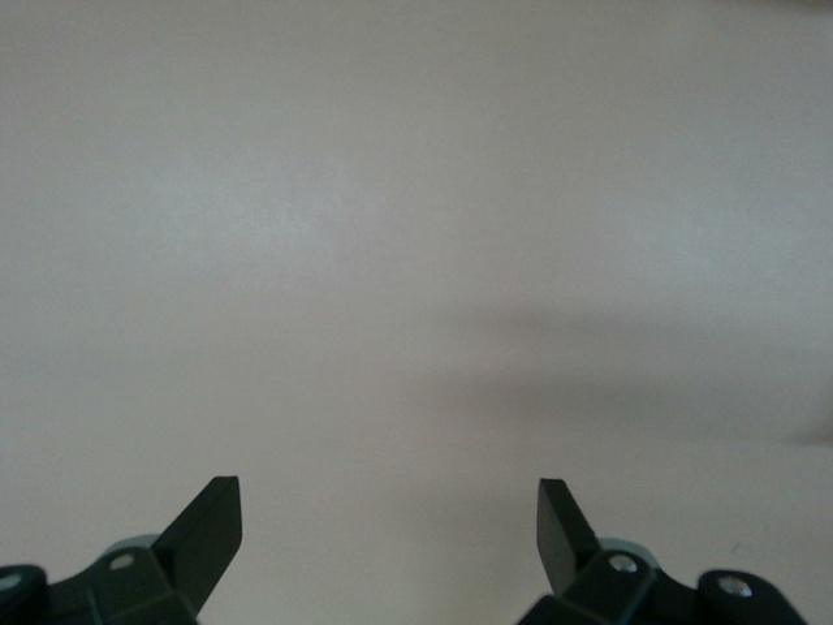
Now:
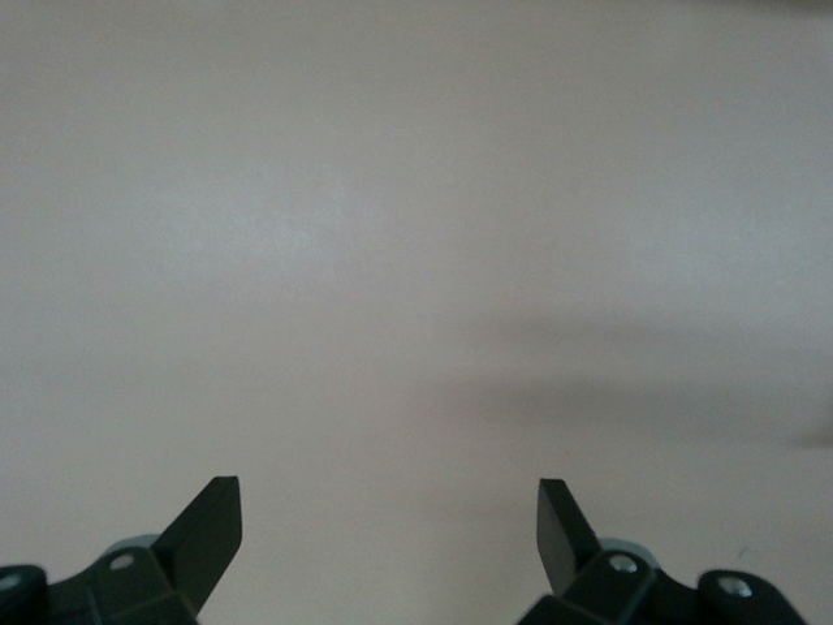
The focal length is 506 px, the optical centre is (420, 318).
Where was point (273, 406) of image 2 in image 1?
[269, 400]
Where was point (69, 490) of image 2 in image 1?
[56, 483]
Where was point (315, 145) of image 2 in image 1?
[316, 132]
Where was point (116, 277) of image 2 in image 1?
[107, 265]
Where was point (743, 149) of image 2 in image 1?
[748, 147]
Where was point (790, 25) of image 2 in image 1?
[798, 23]
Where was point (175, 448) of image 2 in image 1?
[167, 441]
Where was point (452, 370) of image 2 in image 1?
[452, 365]
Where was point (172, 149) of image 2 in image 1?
[167, 133]
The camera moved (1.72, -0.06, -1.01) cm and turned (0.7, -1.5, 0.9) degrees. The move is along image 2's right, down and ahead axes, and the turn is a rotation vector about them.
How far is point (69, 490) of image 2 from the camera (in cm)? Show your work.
Same point in image 1: (56, 483)
Lens distortion: small
With the camera's turn undone = (56, 483) rotated by (-0.7, 1.5, -0.9) degrees = (77, 492)
Parallax in x = 77 - 69 = 8 px, too small to triangulate
Estimated depth: about 65.7 cm
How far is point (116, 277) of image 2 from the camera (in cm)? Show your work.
Same point in image 1: (107, 265)
Lens distortion: small
With the camera's turn undone = (107, 265) rotated by (-0.7, 1.5, -0.9) degrees = (125, 277)
Parallax in x = 125 - 116 = 9 px, too small to triangulate
Estimated depth: about 62.8 cm
